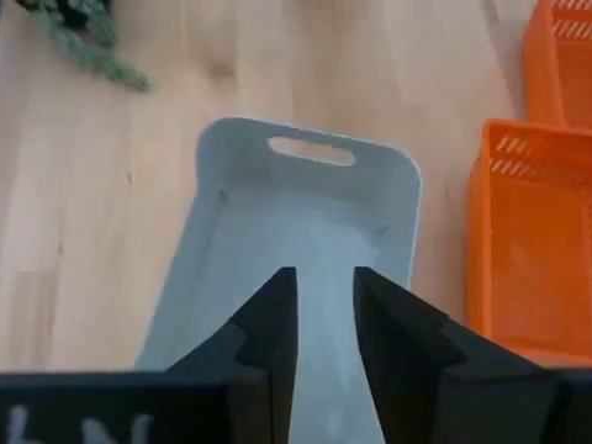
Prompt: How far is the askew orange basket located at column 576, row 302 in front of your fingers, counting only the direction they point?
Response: 15.5 cm.

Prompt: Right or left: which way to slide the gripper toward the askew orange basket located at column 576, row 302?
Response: Right.

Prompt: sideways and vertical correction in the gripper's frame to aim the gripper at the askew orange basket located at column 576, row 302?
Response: Right: 19.7 cm; down: 10.0 cm.

